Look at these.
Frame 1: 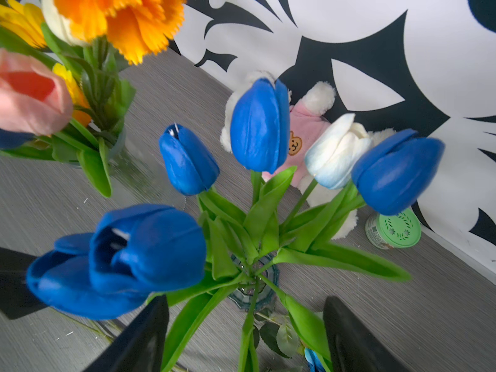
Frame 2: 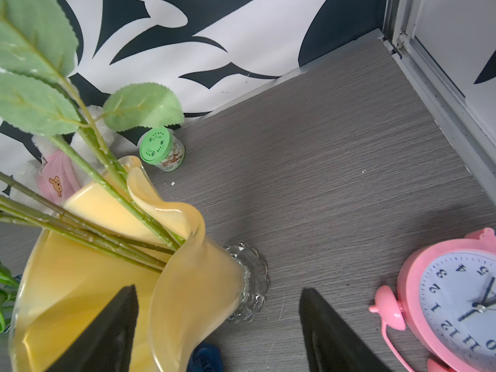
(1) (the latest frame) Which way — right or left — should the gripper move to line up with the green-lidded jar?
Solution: left
